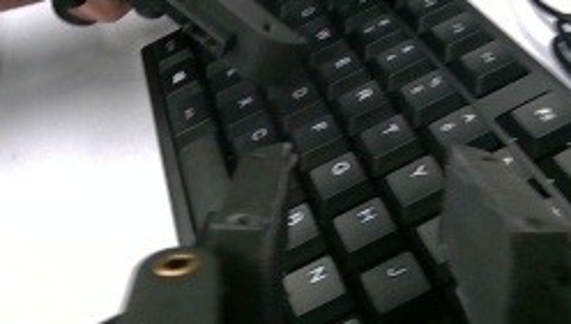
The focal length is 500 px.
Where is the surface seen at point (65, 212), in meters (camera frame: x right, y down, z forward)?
(-0.087, 0.020, 0.206)

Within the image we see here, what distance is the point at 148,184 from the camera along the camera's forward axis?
0.200 meters

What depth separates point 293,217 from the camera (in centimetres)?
14.7

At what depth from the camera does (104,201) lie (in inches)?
7.96

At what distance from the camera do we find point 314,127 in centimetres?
16.6

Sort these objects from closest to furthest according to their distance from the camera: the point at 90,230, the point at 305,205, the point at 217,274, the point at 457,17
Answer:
the point at 217,274 → the point at 305,205 → the point at 457,17 → the point at 90,230

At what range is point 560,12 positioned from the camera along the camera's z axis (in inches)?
6.79

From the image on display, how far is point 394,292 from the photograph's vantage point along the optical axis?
12.4cm

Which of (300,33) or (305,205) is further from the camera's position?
(300,33)

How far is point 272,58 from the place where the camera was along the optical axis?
0.150 metres

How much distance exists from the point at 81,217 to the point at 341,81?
0.374 ft

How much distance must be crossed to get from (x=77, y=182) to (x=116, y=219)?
0.033 m

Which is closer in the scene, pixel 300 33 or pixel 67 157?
pixel 300 33

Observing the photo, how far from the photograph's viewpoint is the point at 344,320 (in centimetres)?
12.6

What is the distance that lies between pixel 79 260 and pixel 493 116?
0.152m

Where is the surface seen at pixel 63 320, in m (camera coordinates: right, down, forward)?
(-0.074, 0.053, 0.174)

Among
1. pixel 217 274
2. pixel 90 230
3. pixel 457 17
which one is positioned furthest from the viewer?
pixel 90 230

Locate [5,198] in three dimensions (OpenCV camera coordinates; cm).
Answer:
(-12.0, 1.6, 22.2)

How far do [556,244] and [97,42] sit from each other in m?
0.263

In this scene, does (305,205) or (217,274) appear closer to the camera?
(217,274)

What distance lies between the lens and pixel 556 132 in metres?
0.133

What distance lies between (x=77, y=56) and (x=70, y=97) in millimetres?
33

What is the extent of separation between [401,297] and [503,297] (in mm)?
54
